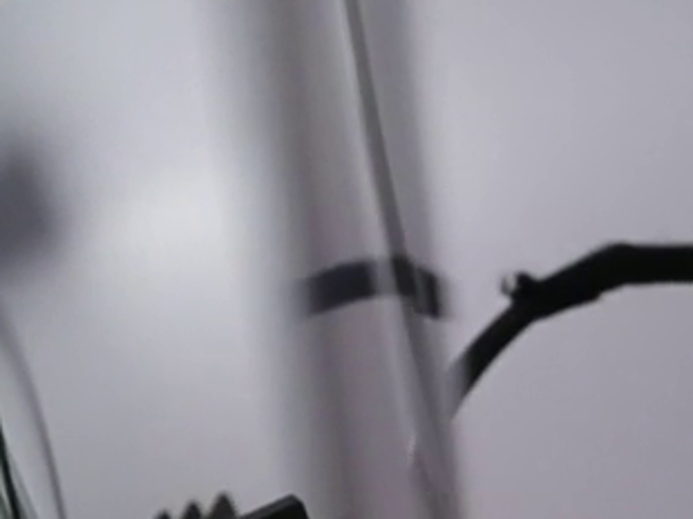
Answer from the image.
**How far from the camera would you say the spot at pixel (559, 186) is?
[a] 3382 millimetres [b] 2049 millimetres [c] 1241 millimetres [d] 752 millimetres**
d

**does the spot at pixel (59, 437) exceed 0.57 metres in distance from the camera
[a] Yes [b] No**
a

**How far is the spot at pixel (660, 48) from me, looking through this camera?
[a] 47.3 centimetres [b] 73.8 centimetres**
b

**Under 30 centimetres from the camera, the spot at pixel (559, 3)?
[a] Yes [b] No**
b

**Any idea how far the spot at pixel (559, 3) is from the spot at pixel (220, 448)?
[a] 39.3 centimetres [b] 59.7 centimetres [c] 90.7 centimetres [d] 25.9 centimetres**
a

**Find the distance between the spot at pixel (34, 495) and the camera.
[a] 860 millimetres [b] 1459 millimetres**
a

